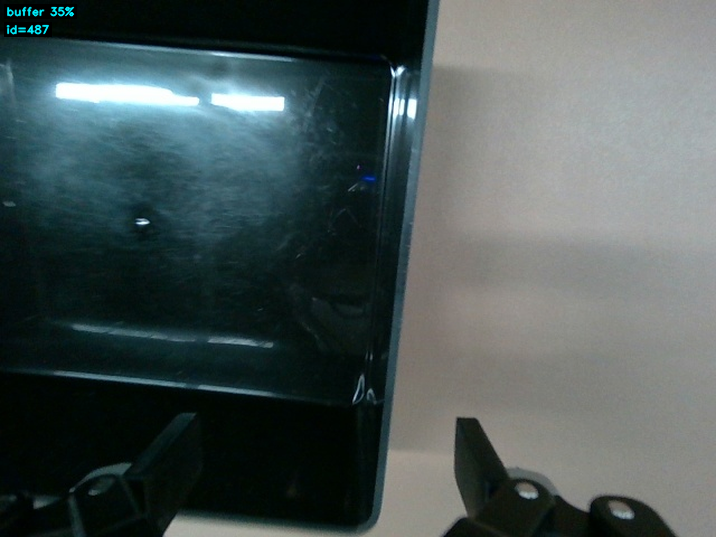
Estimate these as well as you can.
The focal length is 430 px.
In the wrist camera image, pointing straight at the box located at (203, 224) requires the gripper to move up.
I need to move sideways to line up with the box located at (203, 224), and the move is 3.5 inches left.
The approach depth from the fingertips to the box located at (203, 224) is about 4.7 inches.
